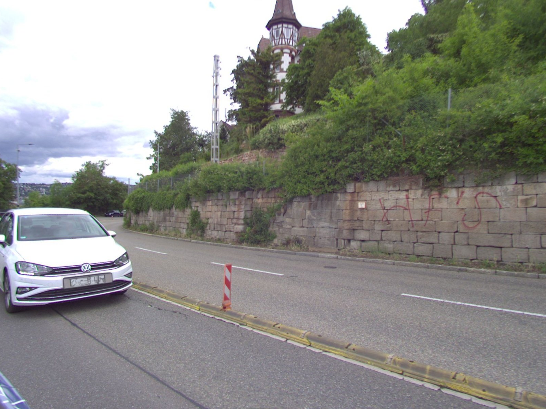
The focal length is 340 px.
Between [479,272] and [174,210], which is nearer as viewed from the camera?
[479,272]

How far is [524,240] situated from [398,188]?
315cm

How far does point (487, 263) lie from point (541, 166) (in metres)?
2.45

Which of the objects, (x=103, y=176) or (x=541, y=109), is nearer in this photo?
(x=541, y=109)

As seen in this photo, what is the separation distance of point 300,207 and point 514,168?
633 cm

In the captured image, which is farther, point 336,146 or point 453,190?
point 336,146

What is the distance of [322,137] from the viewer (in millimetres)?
11788

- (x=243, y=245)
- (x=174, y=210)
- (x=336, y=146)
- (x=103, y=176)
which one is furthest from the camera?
(x=103, y=176)

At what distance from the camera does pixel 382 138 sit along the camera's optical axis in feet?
34.1

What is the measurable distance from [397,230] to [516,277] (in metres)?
2.95

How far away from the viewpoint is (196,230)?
1777 cm

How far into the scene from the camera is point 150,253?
486 inches

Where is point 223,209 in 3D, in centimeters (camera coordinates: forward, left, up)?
(1575, 232, -23)

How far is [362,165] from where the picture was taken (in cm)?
1072

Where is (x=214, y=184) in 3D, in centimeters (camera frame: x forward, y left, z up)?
(1627, 284, 92)

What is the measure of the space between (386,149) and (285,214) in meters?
4.45

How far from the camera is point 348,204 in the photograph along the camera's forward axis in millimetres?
11002

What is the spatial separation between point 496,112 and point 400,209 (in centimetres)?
324

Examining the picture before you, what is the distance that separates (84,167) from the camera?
7772cm

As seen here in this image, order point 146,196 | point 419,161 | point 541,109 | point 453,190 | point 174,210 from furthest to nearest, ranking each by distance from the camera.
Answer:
point 146,196 > point 174,210 > point 419,161 > point 453,190 > point 541,109

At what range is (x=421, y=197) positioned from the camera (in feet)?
31.2

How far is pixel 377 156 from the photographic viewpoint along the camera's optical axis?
10426 millimetres

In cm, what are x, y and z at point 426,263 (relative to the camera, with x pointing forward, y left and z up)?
(900, -398, -150)
